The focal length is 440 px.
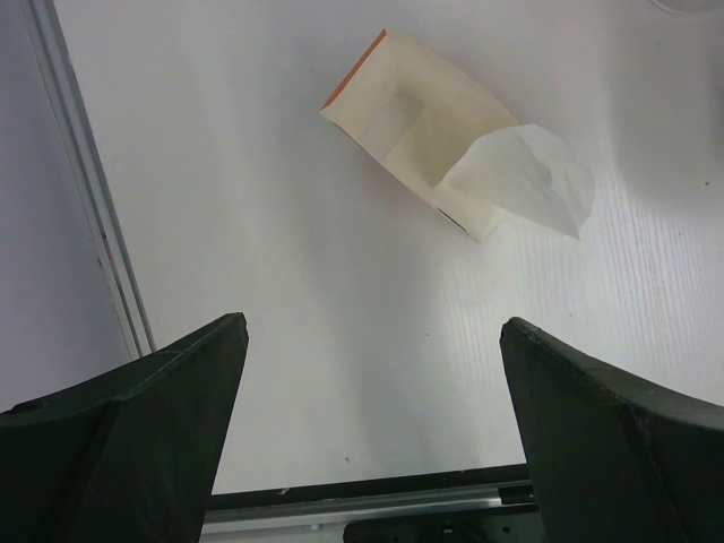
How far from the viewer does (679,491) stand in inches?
2.44

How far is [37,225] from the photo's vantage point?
15.77 inches

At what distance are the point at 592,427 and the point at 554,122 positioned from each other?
0.299 metres

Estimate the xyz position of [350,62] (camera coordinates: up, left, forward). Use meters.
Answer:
(0.164, 0.014, 0.344)

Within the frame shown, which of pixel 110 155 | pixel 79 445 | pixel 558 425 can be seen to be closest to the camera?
pixel 79 445

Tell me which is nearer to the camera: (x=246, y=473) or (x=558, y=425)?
(x=558, y=425)

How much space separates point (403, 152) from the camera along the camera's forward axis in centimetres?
35.0

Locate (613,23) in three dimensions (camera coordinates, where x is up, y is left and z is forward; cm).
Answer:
(17.8, -17.6, 31.3)

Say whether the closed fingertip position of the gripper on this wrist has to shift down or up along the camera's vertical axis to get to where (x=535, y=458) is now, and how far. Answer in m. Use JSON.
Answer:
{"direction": "down", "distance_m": 0.030}

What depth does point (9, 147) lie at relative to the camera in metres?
0.387

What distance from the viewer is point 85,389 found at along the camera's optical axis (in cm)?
8.6

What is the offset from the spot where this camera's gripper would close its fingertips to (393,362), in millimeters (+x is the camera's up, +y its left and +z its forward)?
(-59, -21, 233)

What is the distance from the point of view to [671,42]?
0.310 metres

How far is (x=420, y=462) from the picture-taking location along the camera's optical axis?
39.6 centimetres

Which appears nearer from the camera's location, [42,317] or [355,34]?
[355,34]

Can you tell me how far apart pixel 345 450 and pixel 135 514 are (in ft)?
1.126

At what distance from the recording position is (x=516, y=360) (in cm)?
13.2

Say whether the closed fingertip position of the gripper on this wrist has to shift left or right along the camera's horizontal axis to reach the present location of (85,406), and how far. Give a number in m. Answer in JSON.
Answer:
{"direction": "left", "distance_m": 0.049}

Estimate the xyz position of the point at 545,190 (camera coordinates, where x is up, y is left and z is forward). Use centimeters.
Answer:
(4.8, -10.5, 26.0)

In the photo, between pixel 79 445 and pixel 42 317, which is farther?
pixel 42 317

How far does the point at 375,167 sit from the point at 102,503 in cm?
31.2

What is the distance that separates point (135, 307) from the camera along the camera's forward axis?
16.87 inches

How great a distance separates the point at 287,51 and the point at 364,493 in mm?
394

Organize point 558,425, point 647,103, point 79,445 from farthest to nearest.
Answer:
1. point 647,103
2. point 558,425
3. point 79,445

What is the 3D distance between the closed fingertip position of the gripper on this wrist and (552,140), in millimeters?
168

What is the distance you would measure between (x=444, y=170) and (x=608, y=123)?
124mm

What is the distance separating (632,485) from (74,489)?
8.9cm
